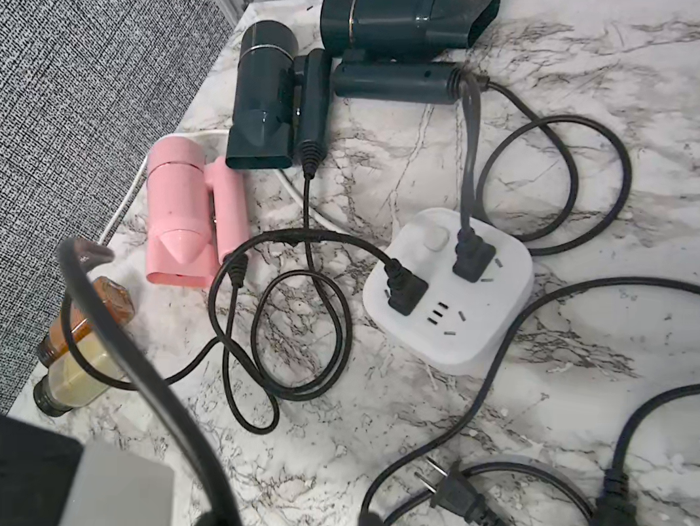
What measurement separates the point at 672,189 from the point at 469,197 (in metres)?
0.14

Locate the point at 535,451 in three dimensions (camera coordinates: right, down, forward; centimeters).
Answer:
(11.4, 11.1, 28.9)

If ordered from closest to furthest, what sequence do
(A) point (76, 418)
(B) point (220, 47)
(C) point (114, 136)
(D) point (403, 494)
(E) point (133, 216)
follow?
1. (D) point (403, 494)
2. (A) point (76, 418)
3. (E) point (133, 216)
4. (C) point (114, 136)
5. (B) point (220, 47)

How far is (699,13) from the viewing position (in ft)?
1.27

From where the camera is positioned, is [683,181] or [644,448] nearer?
[644,448]

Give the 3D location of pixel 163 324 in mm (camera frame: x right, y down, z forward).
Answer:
(-204, 63, 451)

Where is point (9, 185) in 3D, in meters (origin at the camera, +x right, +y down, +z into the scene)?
(-0.424, -0.089, 0.499)

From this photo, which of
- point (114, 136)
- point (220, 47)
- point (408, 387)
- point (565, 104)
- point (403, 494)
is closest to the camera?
point (403, 494)

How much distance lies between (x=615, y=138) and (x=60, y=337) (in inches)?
21.25

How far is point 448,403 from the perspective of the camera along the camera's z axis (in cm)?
31.9

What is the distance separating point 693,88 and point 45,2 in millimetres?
646

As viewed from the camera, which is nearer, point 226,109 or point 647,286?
point 647,286

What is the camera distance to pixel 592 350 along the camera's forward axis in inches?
12.01

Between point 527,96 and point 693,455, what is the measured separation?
0.906 feet

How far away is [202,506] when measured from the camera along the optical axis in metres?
0.34

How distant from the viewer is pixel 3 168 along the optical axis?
0.49 meters

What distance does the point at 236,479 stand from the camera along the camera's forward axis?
0.34 metres

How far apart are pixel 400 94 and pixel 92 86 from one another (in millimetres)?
415

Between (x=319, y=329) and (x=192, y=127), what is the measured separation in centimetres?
35.5

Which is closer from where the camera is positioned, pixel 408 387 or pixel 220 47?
pixel 408 387

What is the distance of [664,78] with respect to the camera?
37.3 centimetres

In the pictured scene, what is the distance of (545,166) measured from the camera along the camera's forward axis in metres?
0.38

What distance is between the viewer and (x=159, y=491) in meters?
0.08
